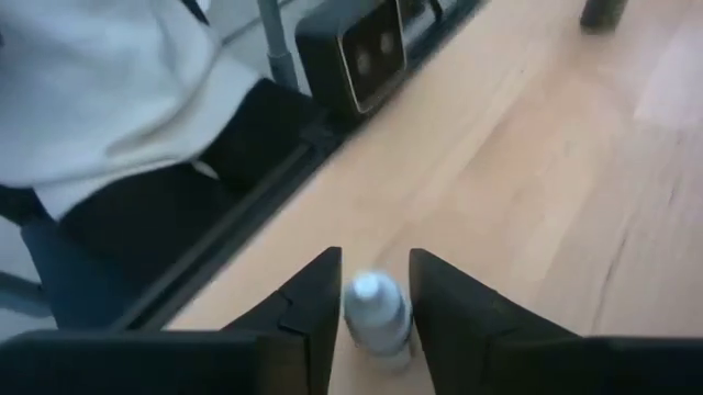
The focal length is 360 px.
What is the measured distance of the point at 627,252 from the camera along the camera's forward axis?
0.120 m

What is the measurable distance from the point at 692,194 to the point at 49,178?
1.906 feet

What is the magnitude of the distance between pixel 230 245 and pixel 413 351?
0.086m

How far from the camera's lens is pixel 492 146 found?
159 mm

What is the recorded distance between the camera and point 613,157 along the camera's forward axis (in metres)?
0.144

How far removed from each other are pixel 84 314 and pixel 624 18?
1.903 feet

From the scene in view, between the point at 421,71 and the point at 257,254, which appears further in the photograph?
the point at 421,71

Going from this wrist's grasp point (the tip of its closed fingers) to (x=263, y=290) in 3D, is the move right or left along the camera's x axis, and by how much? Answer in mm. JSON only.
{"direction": "left", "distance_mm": 44}

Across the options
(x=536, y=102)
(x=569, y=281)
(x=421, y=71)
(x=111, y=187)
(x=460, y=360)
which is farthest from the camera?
(x=111, y=187)

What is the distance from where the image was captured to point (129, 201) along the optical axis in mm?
444

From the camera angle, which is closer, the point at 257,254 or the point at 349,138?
the point at 257,254

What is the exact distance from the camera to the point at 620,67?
0.571ft

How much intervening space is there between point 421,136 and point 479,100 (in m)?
0.038

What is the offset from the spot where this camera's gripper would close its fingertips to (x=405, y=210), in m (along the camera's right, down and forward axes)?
(0.013, -0.014, 0.039)

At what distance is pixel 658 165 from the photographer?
0.453 ft

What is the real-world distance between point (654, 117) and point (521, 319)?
0.147 meters

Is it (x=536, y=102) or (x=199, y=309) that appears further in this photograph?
(x=536, y=102)

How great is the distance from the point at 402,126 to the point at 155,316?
0.450 feet

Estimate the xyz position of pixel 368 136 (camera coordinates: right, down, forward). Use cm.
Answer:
(1.0, -3.2, 17.8)

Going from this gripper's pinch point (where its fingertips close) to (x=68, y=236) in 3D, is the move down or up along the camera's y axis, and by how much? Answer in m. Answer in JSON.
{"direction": "down", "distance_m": 0.030}

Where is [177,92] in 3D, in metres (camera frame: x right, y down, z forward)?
(-0.222, -0.139, 0.459)

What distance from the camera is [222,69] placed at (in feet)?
1.670

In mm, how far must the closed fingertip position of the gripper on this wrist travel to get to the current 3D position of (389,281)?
15

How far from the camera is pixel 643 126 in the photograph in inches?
5.91

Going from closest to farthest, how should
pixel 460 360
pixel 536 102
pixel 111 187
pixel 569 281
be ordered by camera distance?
1. pixel 460 360
2. pixel 569 281
3. pixel 536 102
4. pixel 111 187

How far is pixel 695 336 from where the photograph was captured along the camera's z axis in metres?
0.105

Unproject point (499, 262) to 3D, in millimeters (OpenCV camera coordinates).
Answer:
(54, 22, 127)
